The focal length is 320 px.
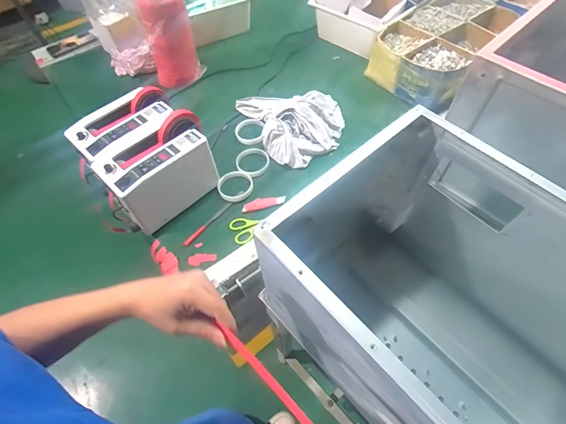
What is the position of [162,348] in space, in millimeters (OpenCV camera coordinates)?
(-498, 565, 1333)

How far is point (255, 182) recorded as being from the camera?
0.789 meters

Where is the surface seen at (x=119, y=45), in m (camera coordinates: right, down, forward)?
(-0.547, -0.558, 1.086)

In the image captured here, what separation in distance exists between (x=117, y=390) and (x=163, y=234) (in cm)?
95.4

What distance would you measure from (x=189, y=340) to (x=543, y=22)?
147.9 cm

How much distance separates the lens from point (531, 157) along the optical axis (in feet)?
1.823

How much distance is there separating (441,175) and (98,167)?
0.725 metres

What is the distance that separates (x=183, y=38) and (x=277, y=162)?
49.8 centimetres

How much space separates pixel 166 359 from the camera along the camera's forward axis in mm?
1333

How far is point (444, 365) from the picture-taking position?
55.6 cm

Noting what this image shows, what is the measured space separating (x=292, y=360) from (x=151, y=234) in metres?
0.723

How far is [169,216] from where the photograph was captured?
71.8 centimetres

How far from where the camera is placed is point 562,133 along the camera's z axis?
1.670ft

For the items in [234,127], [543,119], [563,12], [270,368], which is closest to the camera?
[543,119]

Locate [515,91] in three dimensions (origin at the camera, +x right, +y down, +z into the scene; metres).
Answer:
(0.378, -0.196, 0.524)

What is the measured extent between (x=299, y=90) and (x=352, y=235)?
0.564m

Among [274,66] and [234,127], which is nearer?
[234,127]

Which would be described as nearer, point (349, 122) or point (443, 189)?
point (443, 189)

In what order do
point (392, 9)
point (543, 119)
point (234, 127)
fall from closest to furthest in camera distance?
1. point (543, 119)
2. point (234, 127)
3. point (392, 9)

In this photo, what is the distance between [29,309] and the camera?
341 millimetres

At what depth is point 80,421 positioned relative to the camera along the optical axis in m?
0.258

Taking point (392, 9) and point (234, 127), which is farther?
point (392, 9)

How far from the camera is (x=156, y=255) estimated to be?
0.689 metres
